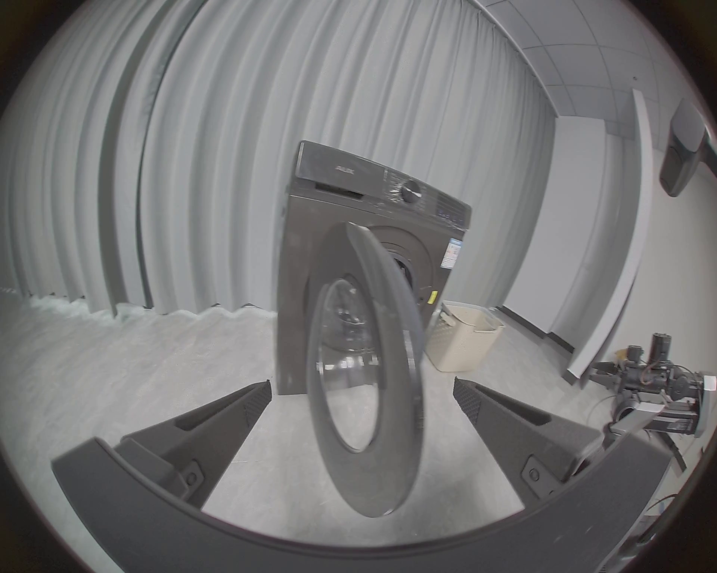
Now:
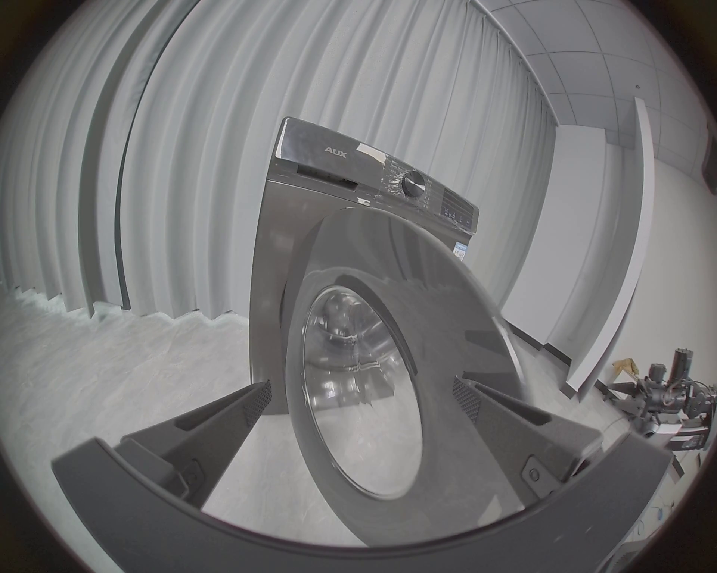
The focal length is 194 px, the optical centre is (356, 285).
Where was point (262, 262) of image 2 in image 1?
[288, 262]
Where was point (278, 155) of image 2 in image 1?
[297, 174]
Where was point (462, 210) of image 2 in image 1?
[456, 210]
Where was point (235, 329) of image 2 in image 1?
[255, 321]
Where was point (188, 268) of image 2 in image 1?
[208, 267]
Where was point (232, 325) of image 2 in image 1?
[252, 317]
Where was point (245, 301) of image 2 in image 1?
[262, 295]
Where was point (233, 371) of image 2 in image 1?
[256, 359]
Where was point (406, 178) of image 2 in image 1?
[404, 187]
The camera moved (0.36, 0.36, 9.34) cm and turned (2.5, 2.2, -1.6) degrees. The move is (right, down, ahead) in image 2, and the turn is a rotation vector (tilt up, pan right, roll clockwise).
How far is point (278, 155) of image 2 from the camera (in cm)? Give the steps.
Same point in image 1: (297, 174)
Lens distortion: too large to triangulate
Depth ≈ 28.6 cm
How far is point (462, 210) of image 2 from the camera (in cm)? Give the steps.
Same point in image 1: (456, 210)
Lens distortion: too large to triangulate
Depth ≈ 50.5 cm
